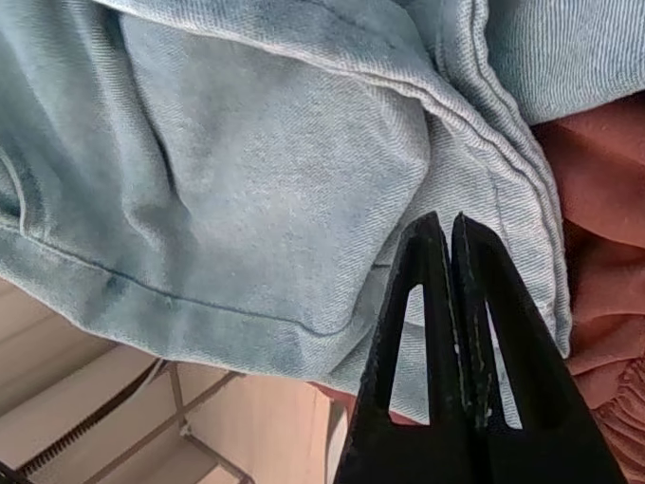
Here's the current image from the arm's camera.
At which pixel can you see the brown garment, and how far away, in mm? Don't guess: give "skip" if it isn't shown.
column 641, row 223, 176 mm
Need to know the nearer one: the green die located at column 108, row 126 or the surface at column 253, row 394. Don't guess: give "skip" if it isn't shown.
skip
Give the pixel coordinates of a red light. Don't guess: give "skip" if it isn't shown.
skip
